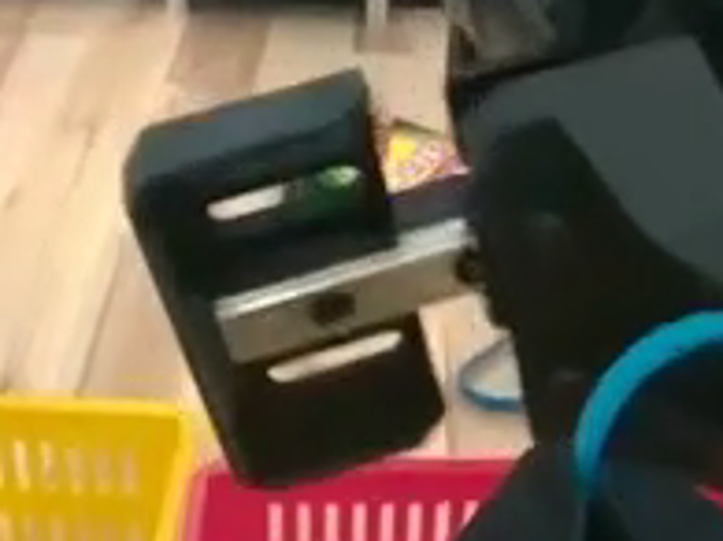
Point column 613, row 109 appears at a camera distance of 14 cm.
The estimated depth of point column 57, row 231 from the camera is 48 cm.
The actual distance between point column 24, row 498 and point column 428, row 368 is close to 18 cm.
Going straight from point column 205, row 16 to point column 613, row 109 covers 54 cm.
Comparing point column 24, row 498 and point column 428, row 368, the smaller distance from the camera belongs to point column 428, row 368.
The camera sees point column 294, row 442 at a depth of 18 cm.
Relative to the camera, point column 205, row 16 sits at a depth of 65 cm.
